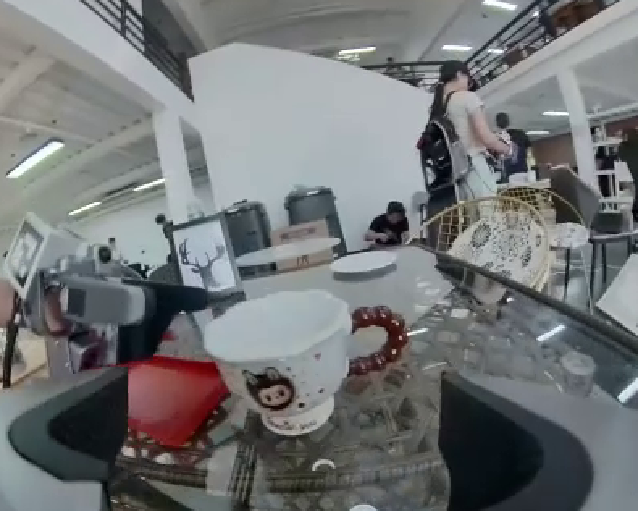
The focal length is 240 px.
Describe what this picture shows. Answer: A gripper's wide-angle camera looks across a glass-topped table at a white cup with a beaded brown handle, with people and chairs in a large white hall behind it.
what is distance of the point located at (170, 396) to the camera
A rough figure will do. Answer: Roughly 216 mm
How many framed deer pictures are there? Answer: one
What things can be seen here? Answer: cup, red flat object, white plates, deer picture, woven chair, dark bins, cardboard box, people, backpack
